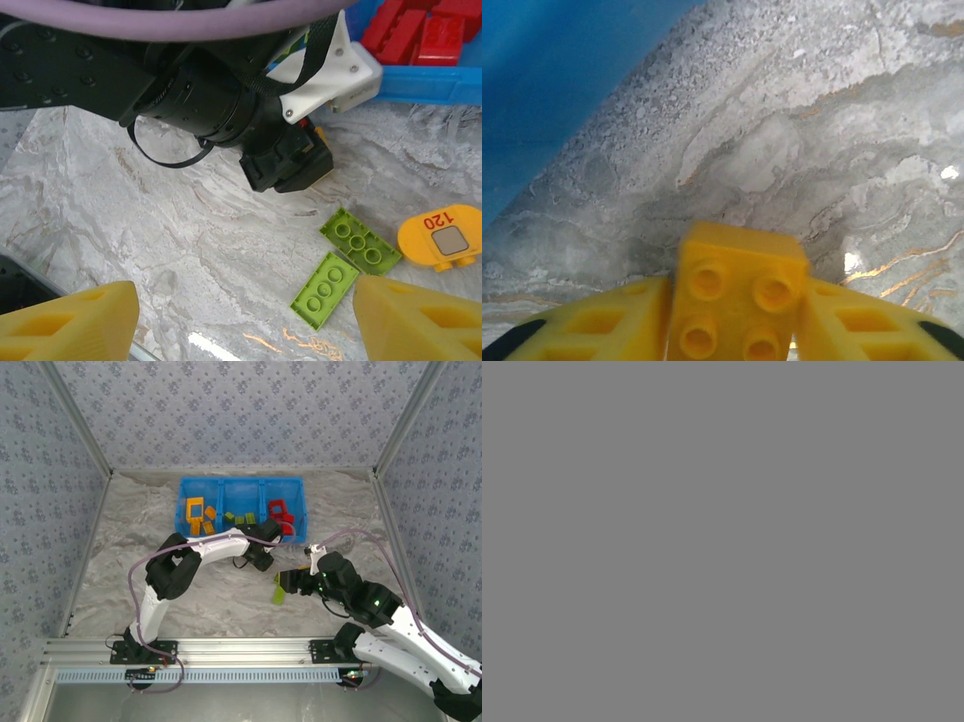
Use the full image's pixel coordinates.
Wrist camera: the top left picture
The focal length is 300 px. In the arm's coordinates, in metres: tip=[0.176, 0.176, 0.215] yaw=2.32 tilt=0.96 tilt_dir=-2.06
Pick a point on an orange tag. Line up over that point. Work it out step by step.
Orange tag: at (444, 237)
Spot straight below the gripper: (342, 308)
Offset right in the picture: about 0.086 m
Offset up in the picture: about 0.046 m
Picture right, in the arm's axes = (cos(yaw), sin(yaw)) = (cos(2.32), sin(2.32)) = (-0.681, 0.732)
Picture up, in the arm's axes = (-sin(yaw), cos(yaw)) = (-0.732, -0.681)
Move = offset right * picture right + offset up * picture up = 0.086 * (-0.681, 0.732) + 0.046 * (-0.732, -0.681) = (-0.092, 0.032) m
Target = tip + move = (0.176, 0.176) + (-0.092, 0.032) = (0.084, 0.208) m
Distance to move = sqrt((-0.092)^2 + 0.032^2) = 0.097 m
Lined up before the move (within 0.02 m)? 0.097 >= 0.02, so no
